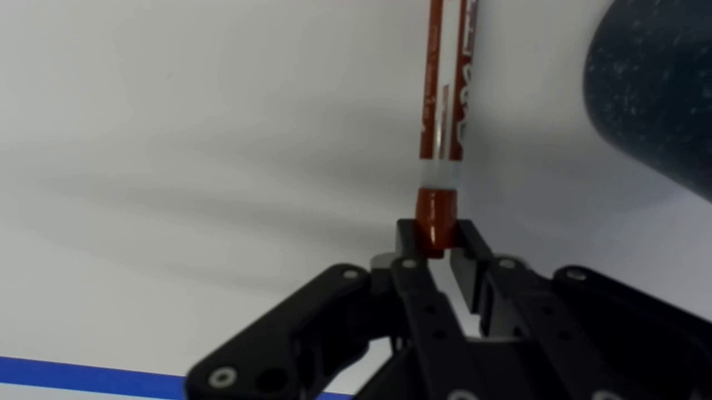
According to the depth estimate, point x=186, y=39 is 171 mm from the camera.
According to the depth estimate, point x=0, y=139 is 185 mm from the camera.
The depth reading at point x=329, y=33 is 173 mm.
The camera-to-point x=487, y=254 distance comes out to 135 mm.
